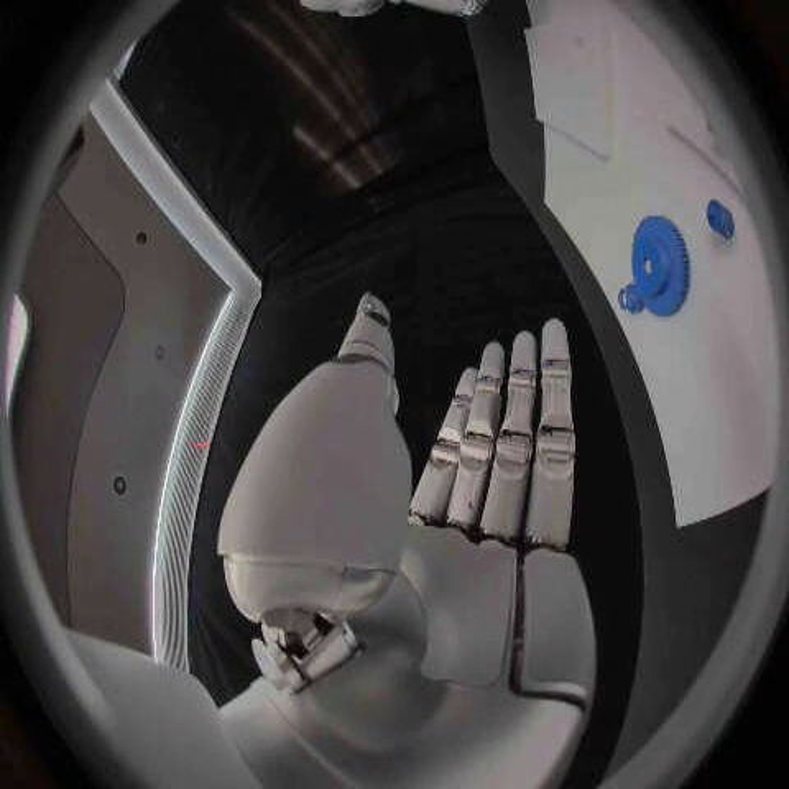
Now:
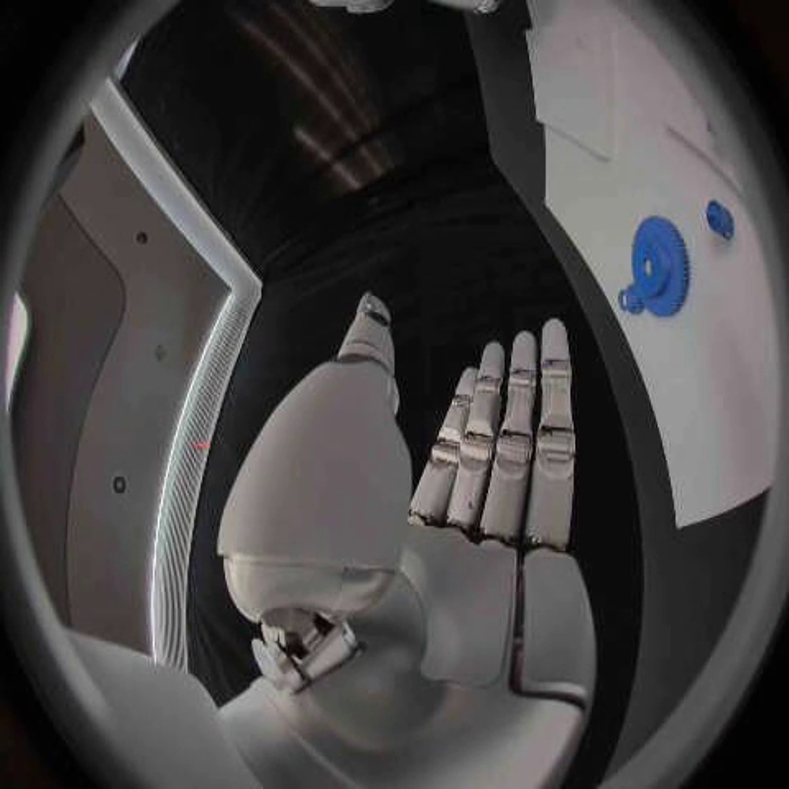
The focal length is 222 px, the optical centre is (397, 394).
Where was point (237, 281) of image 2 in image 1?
[237, 281]
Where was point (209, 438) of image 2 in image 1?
[209, 438]
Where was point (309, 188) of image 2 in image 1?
[309, 188]
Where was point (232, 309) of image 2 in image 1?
[232, 309]
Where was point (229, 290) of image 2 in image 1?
[228, 289]
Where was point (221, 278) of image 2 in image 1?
[220, 278]
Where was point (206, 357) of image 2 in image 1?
[206, 357]
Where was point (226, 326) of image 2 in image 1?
[225, 326]
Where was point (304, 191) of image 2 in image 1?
[304, 191]
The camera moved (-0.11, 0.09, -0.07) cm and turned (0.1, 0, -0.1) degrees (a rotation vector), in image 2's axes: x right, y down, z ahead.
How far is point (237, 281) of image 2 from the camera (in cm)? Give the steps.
Match in image 1: (237, 281)
Lens distortion: too large to triangulate
Depth by eye ≈ 133.4 cm
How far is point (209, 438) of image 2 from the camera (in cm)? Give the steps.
Match in image 1: (209, 438)
Lens distortion: too large to triangulate
Depth by eye ≈ 115.7 cm
